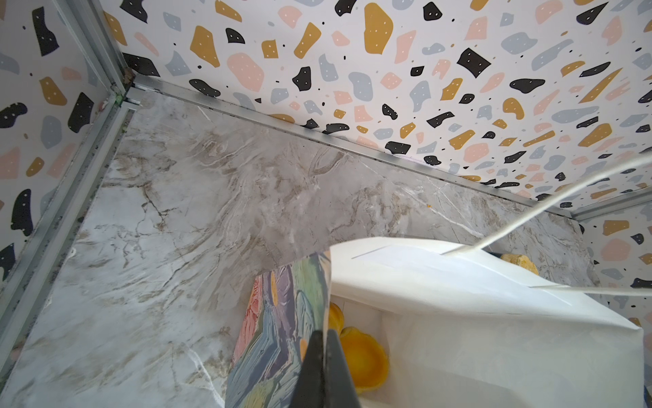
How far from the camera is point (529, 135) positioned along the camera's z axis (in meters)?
0.466

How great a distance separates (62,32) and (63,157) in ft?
0.491

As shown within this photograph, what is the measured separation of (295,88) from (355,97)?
0.353 feet

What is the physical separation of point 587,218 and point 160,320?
1098 millimetres

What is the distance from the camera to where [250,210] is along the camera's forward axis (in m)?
0.357

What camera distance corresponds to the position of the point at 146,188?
0.318 meters

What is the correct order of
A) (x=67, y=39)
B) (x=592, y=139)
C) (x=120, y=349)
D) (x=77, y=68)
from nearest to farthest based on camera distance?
(x=120, y=349) < (x=67, y=39) < (x=77, y=68) < (x=592, y=139)

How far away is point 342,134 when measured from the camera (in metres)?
0.488

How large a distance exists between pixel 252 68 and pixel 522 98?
45.9 cm

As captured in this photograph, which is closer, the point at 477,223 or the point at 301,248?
the point at 301,248

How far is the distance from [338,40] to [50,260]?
1.488ft

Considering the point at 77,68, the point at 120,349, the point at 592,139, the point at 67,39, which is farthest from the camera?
the point at 592,139

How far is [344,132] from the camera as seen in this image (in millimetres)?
483

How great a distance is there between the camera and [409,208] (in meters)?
0.471

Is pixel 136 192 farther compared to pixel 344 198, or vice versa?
pixel 344 198

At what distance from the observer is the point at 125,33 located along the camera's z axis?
329 mm

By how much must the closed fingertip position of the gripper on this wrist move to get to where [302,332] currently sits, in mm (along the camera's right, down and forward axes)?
(-8, -3, 6)

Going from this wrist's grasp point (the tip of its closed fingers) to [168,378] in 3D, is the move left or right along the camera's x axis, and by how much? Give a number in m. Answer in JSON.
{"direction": "left", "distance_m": 0.175}

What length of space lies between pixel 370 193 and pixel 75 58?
482mm

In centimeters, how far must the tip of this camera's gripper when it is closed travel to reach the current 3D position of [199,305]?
26.1

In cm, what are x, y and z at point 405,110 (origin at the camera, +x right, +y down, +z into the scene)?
(15.7, -18.4, 42.8)

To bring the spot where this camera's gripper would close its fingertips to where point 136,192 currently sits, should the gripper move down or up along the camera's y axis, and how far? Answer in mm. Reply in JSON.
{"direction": "up", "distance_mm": 80}

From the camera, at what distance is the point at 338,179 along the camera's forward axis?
1.424ft

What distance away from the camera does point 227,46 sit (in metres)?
0.340

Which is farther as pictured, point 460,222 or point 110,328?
point 460,222

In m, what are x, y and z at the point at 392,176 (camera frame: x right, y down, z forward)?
(0.149, -0.076, 0.484)

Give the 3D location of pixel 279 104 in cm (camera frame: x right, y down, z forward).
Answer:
(-7.9, -19.3, 42.9)
